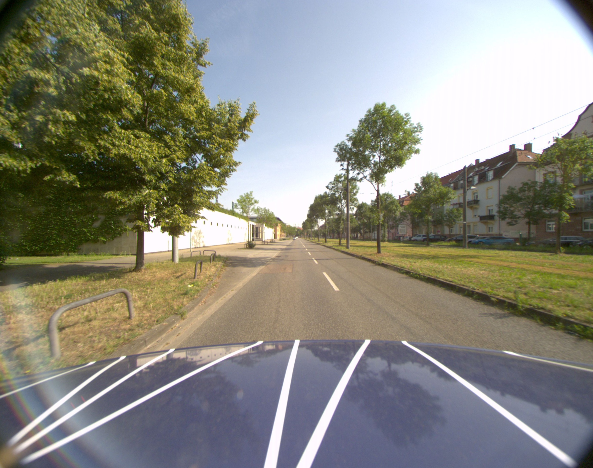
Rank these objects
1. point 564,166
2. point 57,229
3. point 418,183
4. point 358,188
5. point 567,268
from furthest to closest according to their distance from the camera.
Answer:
point 418,183, point 358,188, point 57,229, point 564,166, point 567,268

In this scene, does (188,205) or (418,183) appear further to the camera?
(418,183)

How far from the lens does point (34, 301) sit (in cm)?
514

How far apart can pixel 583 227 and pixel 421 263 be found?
36.1 m

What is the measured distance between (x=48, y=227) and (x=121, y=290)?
59.2 ft

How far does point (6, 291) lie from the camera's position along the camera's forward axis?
6.38 metres

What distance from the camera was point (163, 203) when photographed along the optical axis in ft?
25.3

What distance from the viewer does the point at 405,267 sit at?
8646 millimetres

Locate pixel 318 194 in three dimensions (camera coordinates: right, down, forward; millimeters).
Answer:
(3985, -7928, 39106)

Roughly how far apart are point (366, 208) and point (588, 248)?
34319 mm

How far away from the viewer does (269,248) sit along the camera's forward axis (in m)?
27.3

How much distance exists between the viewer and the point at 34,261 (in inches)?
554

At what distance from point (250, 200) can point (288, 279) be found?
19878mm

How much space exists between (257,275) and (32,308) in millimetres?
6140

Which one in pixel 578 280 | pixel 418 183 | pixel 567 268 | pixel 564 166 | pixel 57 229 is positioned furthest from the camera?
pixel 418 183

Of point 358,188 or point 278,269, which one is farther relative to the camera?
point 358,188

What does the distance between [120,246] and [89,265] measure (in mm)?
5858

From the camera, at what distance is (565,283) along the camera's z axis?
597 centimetres

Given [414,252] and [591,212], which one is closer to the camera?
[414,252]

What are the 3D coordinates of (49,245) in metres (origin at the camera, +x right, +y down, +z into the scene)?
(-19.61, 0.72, 16.44)

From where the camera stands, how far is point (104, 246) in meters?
16.6

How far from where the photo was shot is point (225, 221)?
3704 cm

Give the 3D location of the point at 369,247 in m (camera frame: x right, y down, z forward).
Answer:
(7.82, 1.22, 22.76)
